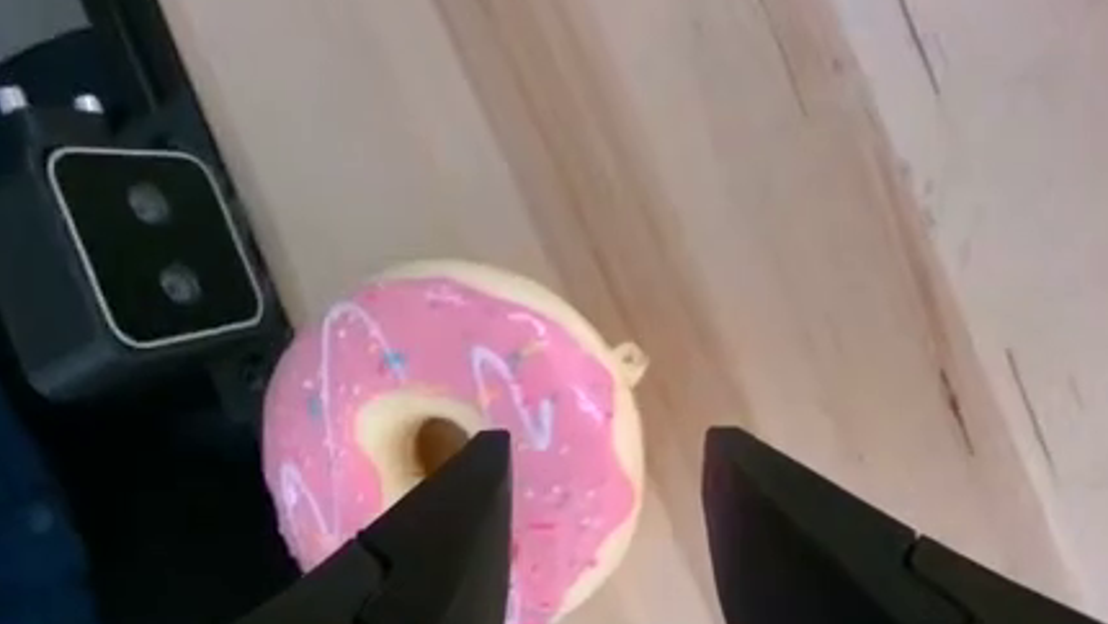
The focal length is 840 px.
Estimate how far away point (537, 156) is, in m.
0.181
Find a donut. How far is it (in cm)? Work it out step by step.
Position in the image: (454, 351)
Endpoints: (274, 377), (640, 500)
Span in the image = √((640 - 274)² + (500 - 377)²) = 386 px
Actual span ≈ 7.8 cm
Distance from the camera = focal length × actual span / span in the image = 840 × 7.8 / 386 = 17.0 cm
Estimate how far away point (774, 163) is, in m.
0.167
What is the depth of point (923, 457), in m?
0.166
